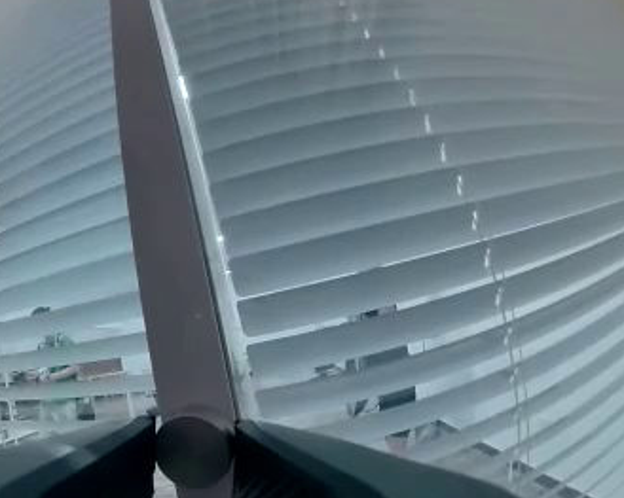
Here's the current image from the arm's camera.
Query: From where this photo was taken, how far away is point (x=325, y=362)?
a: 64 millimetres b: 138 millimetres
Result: b
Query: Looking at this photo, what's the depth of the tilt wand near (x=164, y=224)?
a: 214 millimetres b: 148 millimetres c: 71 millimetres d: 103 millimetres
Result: d
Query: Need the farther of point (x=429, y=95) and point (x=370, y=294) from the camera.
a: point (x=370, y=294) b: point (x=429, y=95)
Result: b
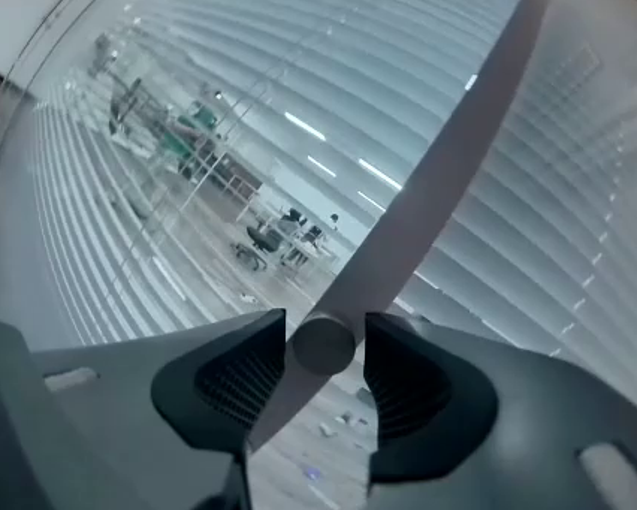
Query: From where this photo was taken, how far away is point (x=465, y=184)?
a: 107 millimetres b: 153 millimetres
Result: a
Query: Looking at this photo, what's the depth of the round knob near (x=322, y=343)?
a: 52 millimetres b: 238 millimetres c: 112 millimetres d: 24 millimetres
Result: c
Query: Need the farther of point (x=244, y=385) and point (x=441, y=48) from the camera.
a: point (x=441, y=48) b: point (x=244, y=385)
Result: a
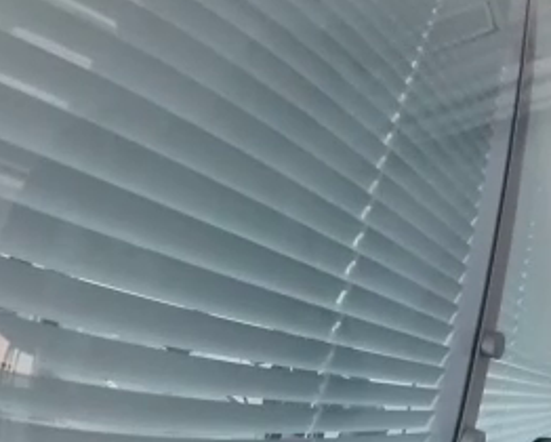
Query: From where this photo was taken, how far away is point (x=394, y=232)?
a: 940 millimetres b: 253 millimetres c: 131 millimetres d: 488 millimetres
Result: b
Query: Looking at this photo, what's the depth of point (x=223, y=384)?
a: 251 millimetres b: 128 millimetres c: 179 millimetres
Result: c
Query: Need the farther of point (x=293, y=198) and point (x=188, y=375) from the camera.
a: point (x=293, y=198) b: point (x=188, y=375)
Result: a
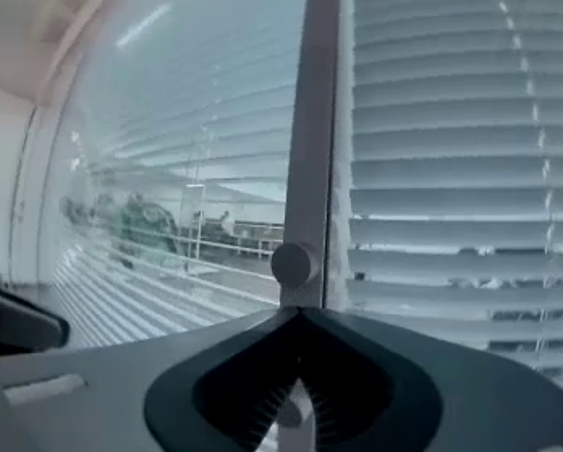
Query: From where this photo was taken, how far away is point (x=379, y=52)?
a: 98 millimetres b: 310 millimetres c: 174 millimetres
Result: c
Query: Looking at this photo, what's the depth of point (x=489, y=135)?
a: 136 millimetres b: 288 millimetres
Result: a
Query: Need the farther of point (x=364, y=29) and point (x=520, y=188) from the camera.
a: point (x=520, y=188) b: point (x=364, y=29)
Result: b
